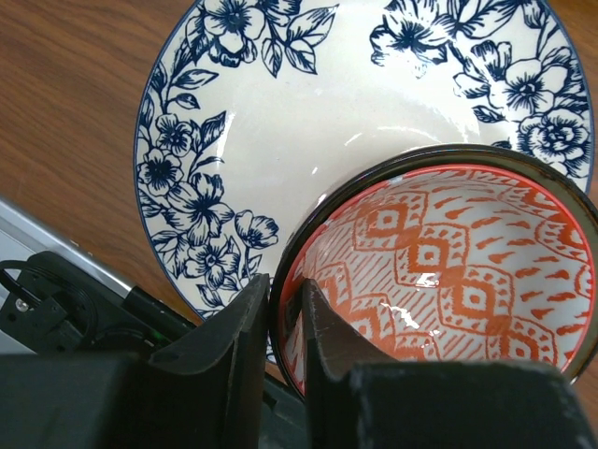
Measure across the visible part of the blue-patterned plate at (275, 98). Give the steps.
True span ≈ 20.0 cm
Edges: (137, 181), (566, 35)
Apparent span = √((566 − 137)² + (181 − 35)²) = 453 px
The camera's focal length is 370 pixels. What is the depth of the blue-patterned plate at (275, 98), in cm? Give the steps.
Distance from the camera = focal length × true span ÷ apparent span = 370 × 20.0 ÷ 453 = 16.3 cm
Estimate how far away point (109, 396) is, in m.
0.04
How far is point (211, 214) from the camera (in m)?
0.20
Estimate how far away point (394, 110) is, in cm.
17.7
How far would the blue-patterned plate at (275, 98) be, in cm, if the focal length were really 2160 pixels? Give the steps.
Distance from the camera = focal length × true span ÷ apparent span = 2160 × 20.0 ÷ 453 = 95.4 cm
